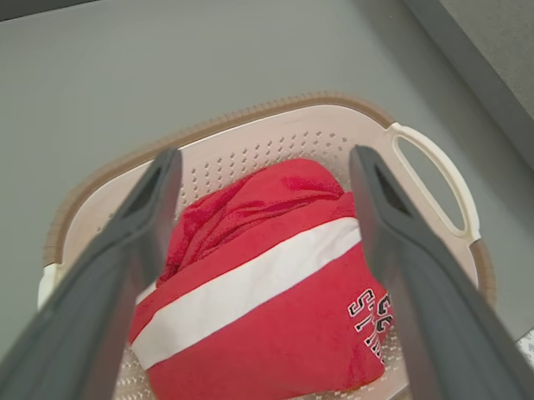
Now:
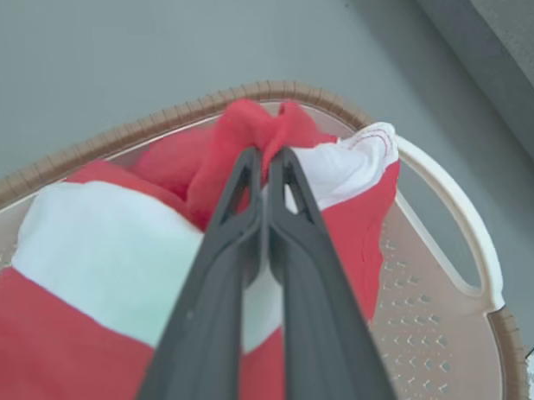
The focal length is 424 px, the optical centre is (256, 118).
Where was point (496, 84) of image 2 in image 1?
[501, 112]
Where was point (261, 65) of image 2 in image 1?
[318, 94]
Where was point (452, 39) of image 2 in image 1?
[467, 78]
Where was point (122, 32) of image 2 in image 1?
[218, 68]
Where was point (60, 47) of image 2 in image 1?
[176, 76]
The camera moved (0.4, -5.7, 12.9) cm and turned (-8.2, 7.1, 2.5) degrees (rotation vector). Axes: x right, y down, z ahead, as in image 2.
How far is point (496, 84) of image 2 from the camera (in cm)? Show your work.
In image 1: (501, 112)
Lens distortion: small
Without the rotation = (501, 112) rotated by (8.2, -7.1, -2.5) degrees = (436, 44)
Disparity in x = 436 - 496 = -60 px
Pixels from centre = 436 - 256 = 180 px
Depth = (focal length * move right - pixels from centre * move ahead) / disparity = (424 * 0.4 - 180 * 12.9) / (-60) = (169.6 - 2322) / (-60) = -2152.4 / (-60) = 35.9 cm
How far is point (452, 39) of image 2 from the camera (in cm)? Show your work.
In image 1: (467, 78)
Lens distortion: small
Without the rotation = (467, 78) rotated by (8.2, -7.1, -2.5) degrees = (406, 11)
Disparity in x = 406 - 452 = -46 px
Pixels from centre = 406 - 256 = 150 px
Depth = (focal length * move right - pixels from centre * move ahead) / disparity = (424 * 0.4 - 150 * 12.9) / (-46) = (169.6 - 1935) / (-46) = -1765.4 / (-46) = 38.4 cm
